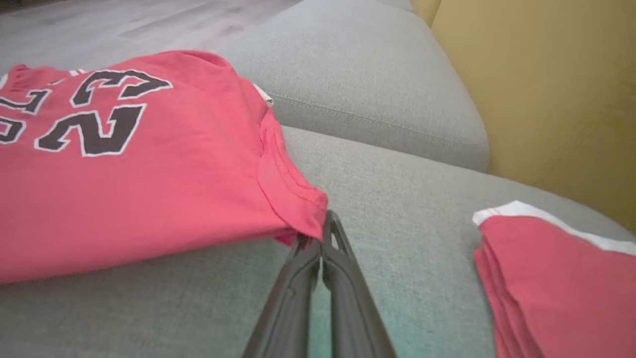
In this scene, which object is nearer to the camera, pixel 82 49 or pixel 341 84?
pixel 341 84

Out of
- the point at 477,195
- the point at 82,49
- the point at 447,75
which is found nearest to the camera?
the point at 477,195

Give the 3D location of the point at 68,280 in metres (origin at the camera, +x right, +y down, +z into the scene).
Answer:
(-0.129, 0.042, 0.121)

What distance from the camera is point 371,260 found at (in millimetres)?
161

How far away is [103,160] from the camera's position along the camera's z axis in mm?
140

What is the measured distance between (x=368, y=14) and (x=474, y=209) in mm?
845

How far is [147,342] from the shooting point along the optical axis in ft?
0.361

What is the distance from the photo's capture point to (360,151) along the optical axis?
0.269 meters

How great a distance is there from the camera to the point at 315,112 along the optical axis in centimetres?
40.0

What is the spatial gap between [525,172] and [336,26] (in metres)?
0.537

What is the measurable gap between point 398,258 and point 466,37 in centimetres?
86.9

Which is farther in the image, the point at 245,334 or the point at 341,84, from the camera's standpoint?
the point at 341,84

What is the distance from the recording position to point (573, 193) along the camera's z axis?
383 mm

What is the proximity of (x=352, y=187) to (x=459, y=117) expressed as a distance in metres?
0.336

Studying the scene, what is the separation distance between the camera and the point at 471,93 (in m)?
0.613

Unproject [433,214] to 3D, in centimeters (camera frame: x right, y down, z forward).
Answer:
(9.7, 1.3, 20.7)

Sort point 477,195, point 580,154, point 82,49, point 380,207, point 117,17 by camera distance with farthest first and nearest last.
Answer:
point 117,17 → point 82,49 → point 580,154 → point 477,195 → point 380,207

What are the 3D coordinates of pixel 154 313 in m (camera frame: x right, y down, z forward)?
(-0.081, 0.056, 0.118)

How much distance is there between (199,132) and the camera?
151 millimetres

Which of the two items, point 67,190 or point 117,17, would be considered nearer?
point 67,190

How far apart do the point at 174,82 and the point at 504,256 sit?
0.265 metres

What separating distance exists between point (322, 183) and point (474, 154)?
34.3 cm

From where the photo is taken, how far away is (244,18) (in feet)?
5.783
